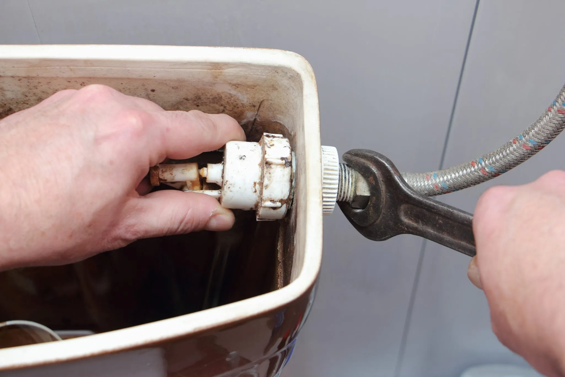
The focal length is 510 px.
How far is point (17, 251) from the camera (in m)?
0.24
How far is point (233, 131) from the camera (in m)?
0.29
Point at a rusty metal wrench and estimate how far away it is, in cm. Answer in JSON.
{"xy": [403, 208], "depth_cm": 28.1}
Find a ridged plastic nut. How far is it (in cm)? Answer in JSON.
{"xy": [329, 178], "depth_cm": 27.5}
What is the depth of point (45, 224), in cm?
24.3
